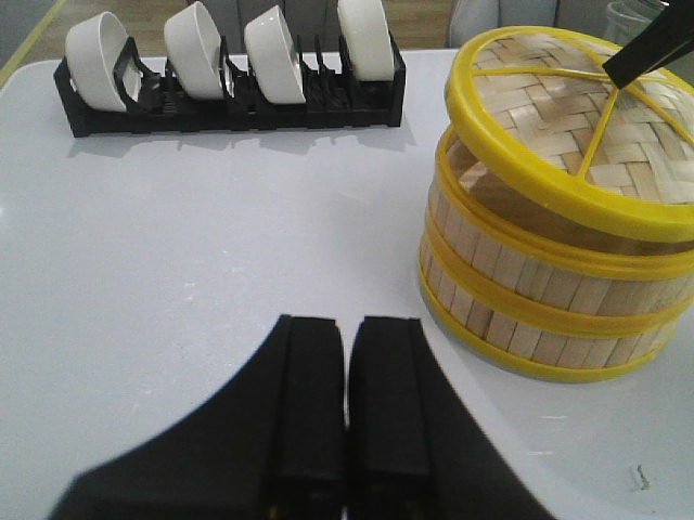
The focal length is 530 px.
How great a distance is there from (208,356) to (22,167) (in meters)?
0.36

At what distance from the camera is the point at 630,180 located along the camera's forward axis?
1.096 ft

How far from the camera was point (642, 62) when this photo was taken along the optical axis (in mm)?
345

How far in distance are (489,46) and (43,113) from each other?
57.3 cm

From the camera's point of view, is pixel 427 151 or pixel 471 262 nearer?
pixel 471 262

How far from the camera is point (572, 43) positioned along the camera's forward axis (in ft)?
1.36

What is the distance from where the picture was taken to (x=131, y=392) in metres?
0.40

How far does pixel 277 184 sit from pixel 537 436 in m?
0.36

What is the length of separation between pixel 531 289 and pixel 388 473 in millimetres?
313

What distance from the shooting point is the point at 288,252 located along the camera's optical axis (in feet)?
1.68

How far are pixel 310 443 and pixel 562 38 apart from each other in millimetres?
427

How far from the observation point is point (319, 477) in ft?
0.24

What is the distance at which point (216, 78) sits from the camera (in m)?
0.63

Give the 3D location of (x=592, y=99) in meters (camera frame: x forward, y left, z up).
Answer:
(0.369, -0.169, 0.094)

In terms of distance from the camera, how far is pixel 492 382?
41.0 cm

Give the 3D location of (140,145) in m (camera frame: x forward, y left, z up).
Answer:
(0.640, 0.248, 0.108)

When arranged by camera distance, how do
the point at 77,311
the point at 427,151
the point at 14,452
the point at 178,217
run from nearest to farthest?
the point at 14,452
the point at 77,311
the point at 178,217
the point at 427,151

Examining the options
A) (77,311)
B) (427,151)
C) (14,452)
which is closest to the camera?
(14,452)

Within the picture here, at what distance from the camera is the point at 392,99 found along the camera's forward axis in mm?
671

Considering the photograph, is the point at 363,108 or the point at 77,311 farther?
the point at 363,108

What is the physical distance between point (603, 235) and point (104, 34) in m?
0.57

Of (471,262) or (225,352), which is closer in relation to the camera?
(471,262)

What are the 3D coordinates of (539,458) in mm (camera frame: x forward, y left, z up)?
(368, -132, -153)
